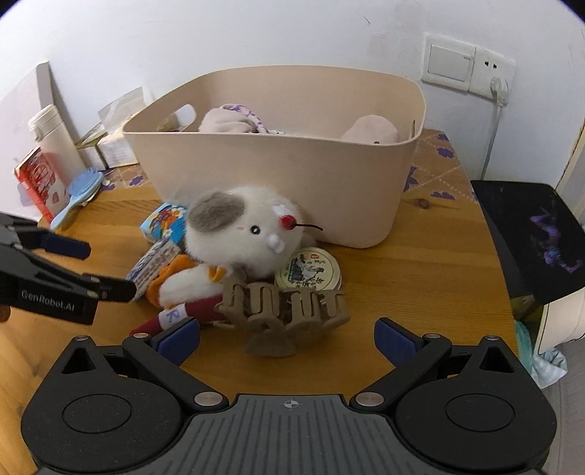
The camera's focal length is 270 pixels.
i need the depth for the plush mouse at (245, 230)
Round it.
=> The distance from the camera to the plush mouse at (245, 230) is 17cm.
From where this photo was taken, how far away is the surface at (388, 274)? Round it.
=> Looking through the camera, the surface at (388, 274) is about 23cm away.
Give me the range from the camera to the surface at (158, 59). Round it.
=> The surface at (158, 59) sits 36cm from the camera.
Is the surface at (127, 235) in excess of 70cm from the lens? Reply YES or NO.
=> NO
